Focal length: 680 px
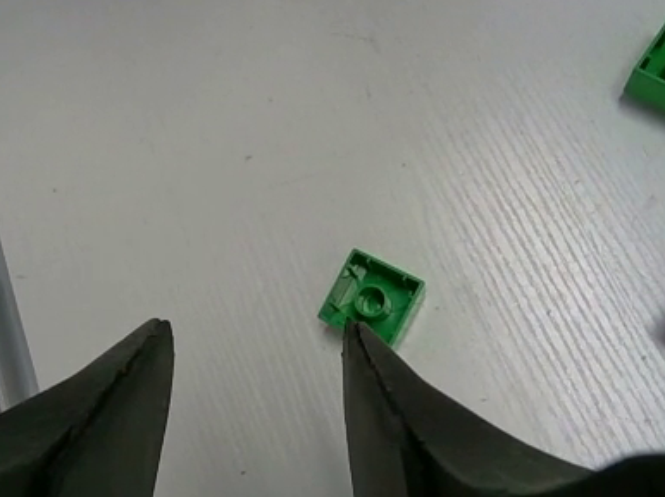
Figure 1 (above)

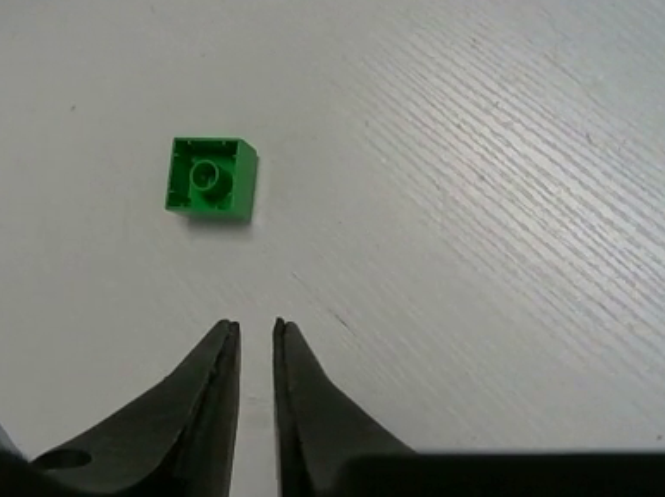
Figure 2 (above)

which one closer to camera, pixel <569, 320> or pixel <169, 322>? pixel <569, 320>
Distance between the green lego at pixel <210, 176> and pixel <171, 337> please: 7.5 cm
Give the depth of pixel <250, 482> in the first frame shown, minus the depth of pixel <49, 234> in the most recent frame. -4.2 cm
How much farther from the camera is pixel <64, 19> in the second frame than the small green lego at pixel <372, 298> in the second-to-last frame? 6.0 cm
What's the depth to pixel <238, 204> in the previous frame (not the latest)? 31.1 cm
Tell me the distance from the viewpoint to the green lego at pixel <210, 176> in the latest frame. 29.7 cm
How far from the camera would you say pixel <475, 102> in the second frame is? 28.0 cm
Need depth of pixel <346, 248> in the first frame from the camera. 29.7 cm
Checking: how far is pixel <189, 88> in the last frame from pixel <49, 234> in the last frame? 10.0 cm
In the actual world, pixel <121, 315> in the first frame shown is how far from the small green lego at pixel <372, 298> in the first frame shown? 12.0 cm
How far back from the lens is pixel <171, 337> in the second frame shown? 29.8 cm
